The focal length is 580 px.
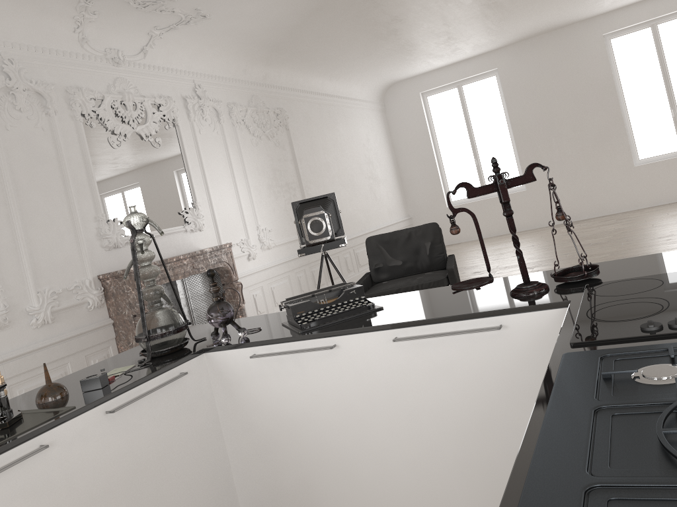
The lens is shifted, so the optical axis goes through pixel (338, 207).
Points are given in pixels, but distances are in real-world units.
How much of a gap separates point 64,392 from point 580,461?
1894mm

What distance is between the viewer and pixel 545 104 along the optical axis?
467 inches

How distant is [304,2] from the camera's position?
696cm

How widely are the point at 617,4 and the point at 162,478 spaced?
11433mm

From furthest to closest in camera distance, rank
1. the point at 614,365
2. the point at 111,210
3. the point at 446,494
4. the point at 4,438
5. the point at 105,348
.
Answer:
the point at 111,210 > the point at 105,348 > the point at 446,494 > the point at 4,438 > the point at 614,365

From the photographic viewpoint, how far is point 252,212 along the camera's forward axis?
26.2ft

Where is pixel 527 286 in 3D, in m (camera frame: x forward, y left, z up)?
(1.99, -0.64, -0.27)

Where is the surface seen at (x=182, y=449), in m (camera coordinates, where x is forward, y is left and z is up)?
(2.21, 0.59, -0.92)

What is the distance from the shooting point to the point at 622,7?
11.1 metres

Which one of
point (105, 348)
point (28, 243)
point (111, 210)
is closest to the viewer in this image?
point (28, 243)

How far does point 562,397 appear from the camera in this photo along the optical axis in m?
1.05

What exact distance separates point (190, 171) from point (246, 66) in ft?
7.26

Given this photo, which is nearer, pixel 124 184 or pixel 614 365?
pixel 614 365

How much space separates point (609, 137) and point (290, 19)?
719 centimetres

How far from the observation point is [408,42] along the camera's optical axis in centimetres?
991

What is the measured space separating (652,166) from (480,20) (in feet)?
15.0

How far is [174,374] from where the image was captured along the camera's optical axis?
226cm

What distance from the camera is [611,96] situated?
1131 centimetres

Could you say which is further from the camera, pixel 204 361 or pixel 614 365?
pixel 204 361

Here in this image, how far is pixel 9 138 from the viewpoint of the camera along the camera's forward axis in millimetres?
5067

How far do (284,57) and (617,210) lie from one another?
7174 mm

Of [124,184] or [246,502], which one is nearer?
[246,502]

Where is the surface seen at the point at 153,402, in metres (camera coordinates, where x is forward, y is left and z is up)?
(2.14, 0.68, -0.72)
